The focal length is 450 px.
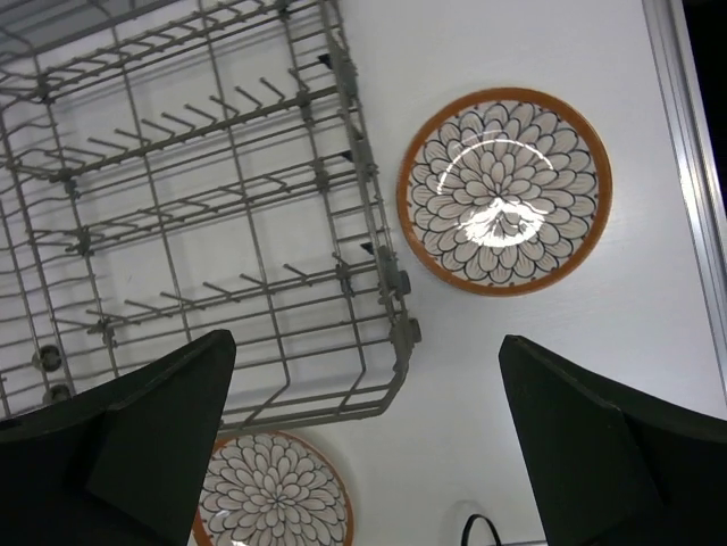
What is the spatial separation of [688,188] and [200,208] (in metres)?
0.53

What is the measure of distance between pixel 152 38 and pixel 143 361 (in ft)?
1.28

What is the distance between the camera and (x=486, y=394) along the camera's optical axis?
0.49 metres

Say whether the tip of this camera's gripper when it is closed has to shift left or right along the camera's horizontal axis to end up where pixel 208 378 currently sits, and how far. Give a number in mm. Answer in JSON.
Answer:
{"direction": "left", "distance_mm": 43}

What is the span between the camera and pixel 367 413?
1.249ft

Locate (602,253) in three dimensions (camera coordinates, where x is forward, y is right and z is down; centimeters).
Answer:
(45.4, 23.6, -2.6)

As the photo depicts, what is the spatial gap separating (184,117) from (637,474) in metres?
0.56

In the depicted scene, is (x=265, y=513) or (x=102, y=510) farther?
(x=265, y=513)

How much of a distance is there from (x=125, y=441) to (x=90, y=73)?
0.60 m

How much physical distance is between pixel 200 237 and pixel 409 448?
0.35 m

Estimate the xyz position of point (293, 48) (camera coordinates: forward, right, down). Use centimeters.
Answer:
(49.1, -8.6, -25.4)

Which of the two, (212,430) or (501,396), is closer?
(212,430)

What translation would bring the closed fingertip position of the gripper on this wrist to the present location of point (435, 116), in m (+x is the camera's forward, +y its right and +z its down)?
(0.294, 0.066, -0.182)

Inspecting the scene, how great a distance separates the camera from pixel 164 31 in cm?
50.2

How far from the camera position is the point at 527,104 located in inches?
17.09

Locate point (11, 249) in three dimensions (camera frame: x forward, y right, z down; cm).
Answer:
(57.7, -47.0, -3.8)

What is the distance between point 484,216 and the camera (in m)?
0.47

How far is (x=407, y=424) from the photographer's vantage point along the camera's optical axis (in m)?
0.51

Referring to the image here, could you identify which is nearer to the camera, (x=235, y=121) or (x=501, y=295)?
(x=501, y=295)

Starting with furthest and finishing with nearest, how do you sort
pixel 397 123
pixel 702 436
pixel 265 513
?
pixel 265 513
pixel 397 123
pixel 702 436

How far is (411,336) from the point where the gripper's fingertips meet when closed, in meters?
0.33

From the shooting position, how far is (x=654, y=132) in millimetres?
436

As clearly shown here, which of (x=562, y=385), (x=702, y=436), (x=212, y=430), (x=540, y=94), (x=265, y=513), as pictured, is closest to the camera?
(x=702, y=436)

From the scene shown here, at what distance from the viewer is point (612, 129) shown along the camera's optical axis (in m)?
0.44

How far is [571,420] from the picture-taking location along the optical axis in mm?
95

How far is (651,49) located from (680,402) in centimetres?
35.3

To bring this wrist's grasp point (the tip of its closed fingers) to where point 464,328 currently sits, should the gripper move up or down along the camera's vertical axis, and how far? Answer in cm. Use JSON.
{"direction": "down", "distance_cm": 3.2}
